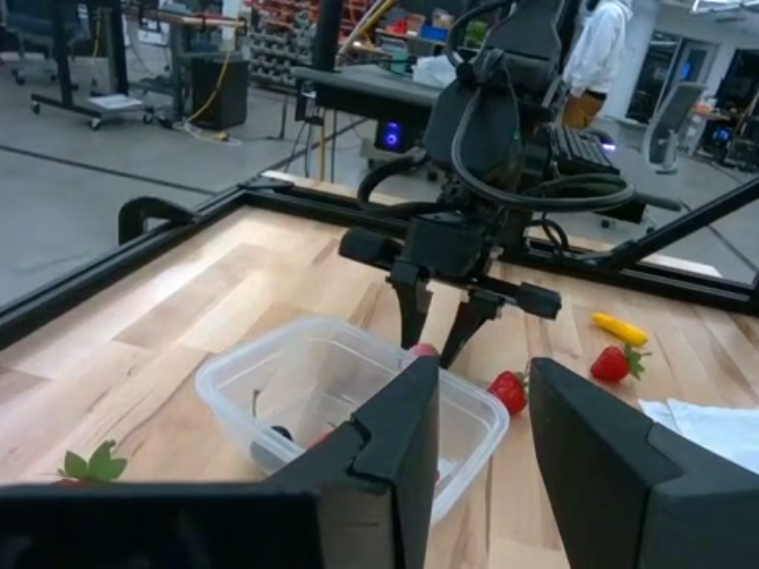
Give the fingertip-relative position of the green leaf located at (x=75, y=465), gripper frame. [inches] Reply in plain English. The fingertips need to go 8.6 inches to the left, 5.4 inches down and 5.5 inches forward.
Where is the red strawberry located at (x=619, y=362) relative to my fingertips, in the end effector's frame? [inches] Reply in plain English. The TCP reaches the red strawberry located at (x=619, y=362) after a tool-frame translation of 6.1 inches to the right, 6.7 inches down and 12.9 inches forward.
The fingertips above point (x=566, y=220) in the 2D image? No.
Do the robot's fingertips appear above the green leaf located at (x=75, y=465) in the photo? Yes.
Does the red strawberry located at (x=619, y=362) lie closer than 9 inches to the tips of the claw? no
